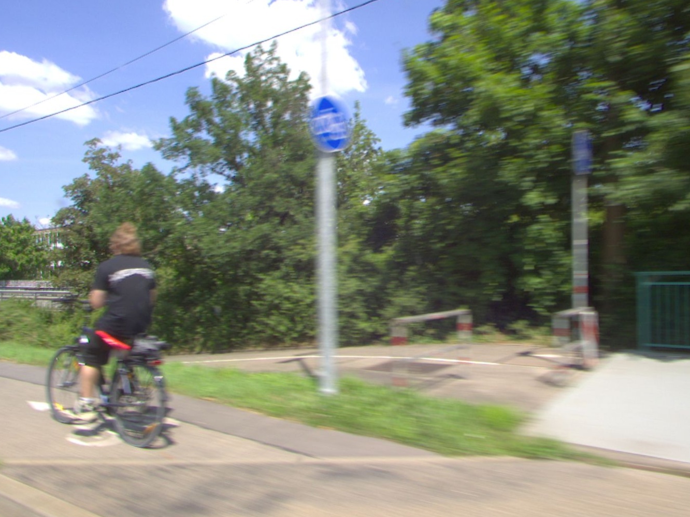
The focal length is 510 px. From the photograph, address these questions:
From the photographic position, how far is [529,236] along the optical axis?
995 cm

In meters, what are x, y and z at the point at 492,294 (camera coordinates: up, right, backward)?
(-0.72, 3.08, -10.42)

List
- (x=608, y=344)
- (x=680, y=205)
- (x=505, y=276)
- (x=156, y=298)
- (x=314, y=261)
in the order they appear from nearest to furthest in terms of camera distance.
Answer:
(x=156, y=298) → (x=680, y=205) → (x=608, y=344) → (x=505, y=276) → (x=314, y=261)

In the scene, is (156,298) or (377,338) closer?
(156,298)

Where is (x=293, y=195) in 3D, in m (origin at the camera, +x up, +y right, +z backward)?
(2.08, -1.75, -17.87)

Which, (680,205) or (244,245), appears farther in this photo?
(244,245)

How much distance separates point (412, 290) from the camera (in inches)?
453

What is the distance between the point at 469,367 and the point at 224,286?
10259 mm

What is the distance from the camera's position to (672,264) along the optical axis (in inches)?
339

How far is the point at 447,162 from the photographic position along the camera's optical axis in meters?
11.2

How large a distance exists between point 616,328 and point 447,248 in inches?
148

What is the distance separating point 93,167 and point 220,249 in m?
19.9

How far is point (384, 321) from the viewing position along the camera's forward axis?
1161 cm

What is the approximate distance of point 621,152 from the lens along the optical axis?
7912mm

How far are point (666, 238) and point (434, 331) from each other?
4831 millimetres

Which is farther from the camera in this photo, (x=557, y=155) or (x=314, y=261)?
(x=314, y=261)

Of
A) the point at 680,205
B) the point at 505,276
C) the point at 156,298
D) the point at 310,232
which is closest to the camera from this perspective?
the point at 156,298

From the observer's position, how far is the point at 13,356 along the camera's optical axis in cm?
839

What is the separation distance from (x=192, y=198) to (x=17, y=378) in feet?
33.3

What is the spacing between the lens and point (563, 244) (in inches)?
423

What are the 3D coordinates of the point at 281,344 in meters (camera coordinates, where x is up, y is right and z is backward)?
(-2.33, -1.77, -14.37)

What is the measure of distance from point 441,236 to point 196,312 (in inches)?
390

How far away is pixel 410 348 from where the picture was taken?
34.1 feet
